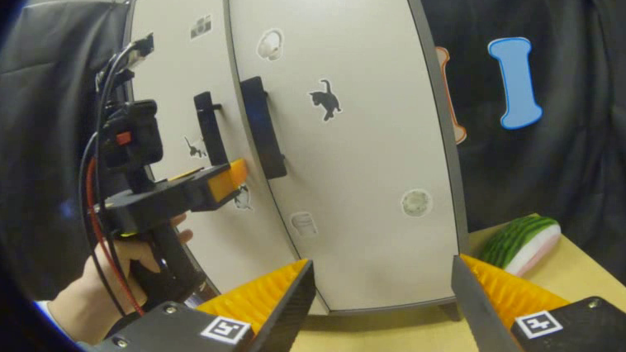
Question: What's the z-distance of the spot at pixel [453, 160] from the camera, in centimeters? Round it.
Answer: 30

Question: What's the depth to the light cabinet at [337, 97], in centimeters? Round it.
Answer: 32

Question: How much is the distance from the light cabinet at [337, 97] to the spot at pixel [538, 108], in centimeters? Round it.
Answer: 62

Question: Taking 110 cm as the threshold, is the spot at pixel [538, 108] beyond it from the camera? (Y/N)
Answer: N

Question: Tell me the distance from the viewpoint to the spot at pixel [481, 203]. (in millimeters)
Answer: 672

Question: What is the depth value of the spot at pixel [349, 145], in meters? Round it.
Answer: 0.34

